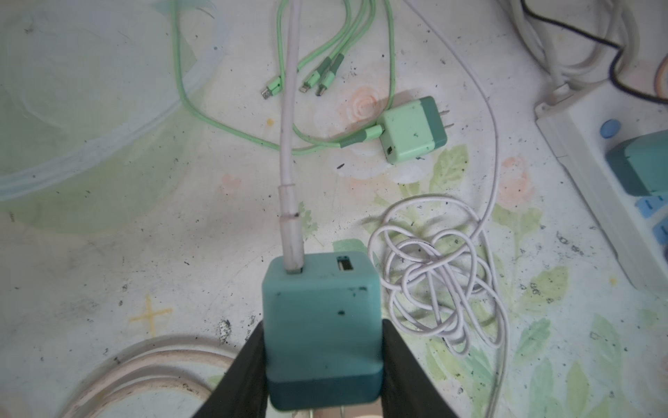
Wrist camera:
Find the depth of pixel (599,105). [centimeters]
20.0 centimeters.

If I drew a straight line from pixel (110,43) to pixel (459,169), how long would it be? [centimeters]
32.5 centimeters.

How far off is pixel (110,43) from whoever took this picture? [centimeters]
20.2 centimeters.

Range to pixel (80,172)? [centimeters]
19.3 centimeters.

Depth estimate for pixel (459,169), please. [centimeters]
21.7 centimeters.

